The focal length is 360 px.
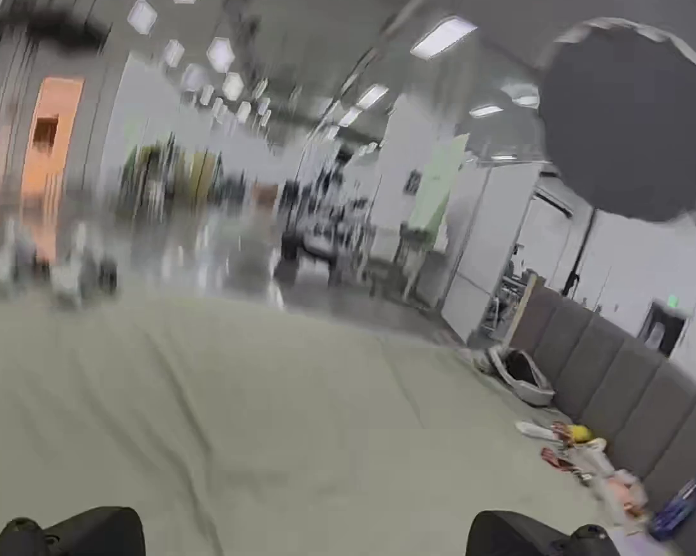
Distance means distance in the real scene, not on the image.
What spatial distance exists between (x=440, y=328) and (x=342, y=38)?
21.478 feet

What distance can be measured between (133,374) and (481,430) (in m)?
0.757

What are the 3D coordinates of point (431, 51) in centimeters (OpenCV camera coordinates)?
(122.1, -324.8, 451.5)

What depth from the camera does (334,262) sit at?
4.406 metres

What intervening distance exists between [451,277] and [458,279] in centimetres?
18.3

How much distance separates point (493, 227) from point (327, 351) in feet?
9.542

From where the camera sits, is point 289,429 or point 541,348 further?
point 541,348

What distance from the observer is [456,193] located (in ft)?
14.549

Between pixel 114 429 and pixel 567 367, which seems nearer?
pixel 114 429

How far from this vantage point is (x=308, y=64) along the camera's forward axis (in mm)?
6900

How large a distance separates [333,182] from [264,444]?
4095 millimetres

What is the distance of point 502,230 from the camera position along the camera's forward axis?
3.141m

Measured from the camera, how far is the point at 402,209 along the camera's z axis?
6382mm

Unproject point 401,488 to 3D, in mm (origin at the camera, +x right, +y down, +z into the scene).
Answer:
(92, 322, 493)

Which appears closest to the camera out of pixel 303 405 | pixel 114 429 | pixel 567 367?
pixel 114 429

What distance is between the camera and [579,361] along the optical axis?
1056 mm

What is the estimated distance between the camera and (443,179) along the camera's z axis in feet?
14.125

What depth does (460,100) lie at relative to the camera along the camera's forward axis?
6.266 meters

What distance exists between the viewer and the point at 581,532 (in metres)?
0.060

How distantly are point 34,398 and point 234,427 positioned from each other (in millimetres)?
325

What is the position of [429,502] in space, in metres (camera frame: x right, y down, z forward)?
(0.136, 0.340, 0.480)

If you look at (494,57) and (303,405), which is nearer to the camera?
(303,405)

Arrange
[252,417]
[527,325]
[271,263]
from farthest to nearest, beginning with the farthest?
1. [271,263]
2. [527,325]
3. [252,417]
